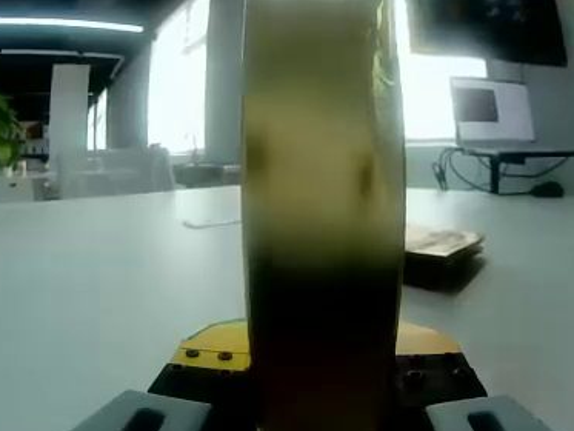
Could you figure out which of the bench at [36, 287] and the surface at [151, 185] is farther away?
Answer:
The surface at [151, 185], it's more distant.
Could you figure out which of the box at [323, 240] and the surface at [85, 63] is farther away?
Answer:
The surface at [85, 63], it's more distant.
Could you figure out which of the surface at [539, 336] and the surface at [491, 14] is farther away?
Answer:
The surface at [491, 14], it's more distant.
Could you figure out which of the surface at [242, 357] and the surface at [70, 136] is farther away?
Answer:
The surface at [70, 136], it's more distant.
